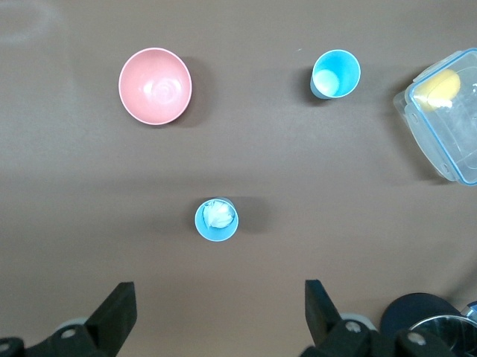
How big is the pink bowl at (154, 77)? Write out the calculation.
True span ~ 13.6 cm
Edge pixels: (155, 47), (155, 124)
Span in the image = 124 - 47 = 77 px
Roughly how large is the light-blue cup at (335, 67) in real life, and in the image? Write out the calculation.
True span ~ 8.5 cm
Edge pixels: (335, 50), (335, 97)
Span in the image = 97 - 50 = 47 px
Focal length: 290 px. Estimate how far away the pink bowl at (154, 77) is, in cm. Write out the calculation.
Depth = focal length * true span / span in the image = 290 * 13.6 / 77 = 51.2 cm
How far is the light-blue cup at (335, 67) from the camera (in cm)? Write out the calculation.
Depth = focal length * true span / span in the image = 290 * 8.5 / 47 = 52.4 cm
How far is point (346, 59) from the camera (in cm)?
48.3
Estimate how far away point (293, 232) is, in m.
0.583
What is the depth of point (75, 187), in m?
0.600
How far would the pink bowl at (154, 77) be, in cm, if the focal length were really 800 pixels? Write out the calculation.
Depth = focal length * true span / span in the image = 800 * 13.6 / 77 = 141.3 cm
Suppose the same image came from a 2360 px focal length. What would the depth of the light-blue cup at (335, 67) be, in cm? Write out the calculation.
Depth = focal length * true span / span in the image = 2360 * 8.5 / 47 = 426.8 cm
